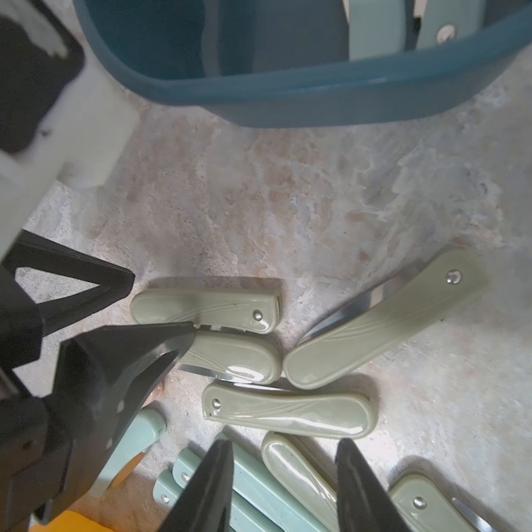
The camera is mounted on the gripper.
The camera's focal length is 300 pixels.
- What's your best estimate of how long the olive-green knife at (414, 300) is? Use a full sentence.
- The longest side of the olive-green knife at (414, 300) is approximately 103 mm.
